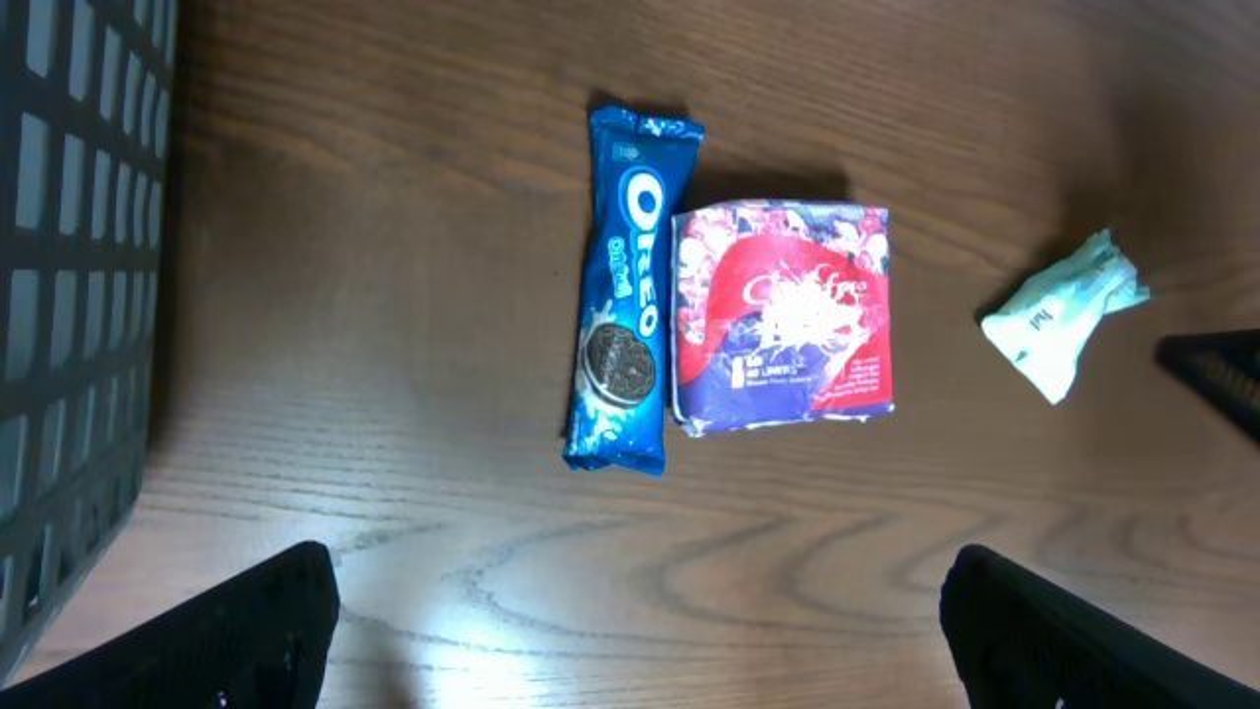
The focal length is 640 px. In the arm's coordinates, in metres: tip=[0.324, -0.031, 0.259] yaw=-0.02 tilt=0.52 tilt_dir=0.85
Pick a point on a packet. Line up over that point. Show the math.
Packet: at (644, 146)
Going straight down, the gripper lands at: (462, 384)
Offset right in the picture ≈ 0.092 m
Offset up in the picture ≈ 0.127 m
Picture right, in the arm's axes = (cos(yaw), sin(yaw)) = (cos(-0.02), sin(-0.02)) = (1.000, -0.020)
Picture up, in the arm's axes = (-sin(yaw), cos(yaw)) = (0.020, 1.000)
Move = offset right × picture right + offset up × picture up = 0.092 × (1.000, -0.020) + 0.127 × (0.020, 1.000) = (0.095, 0.125) m
Goal = tip + move = (0.324, -0.031) + (0.095, 0.125) = (0.419, 0.094) m
Distance to move = √(0.095² + 0.125²) = 0.157 m
Lined up before moving (within 0.02 m)? 0.157 ≥ 0.02, so no
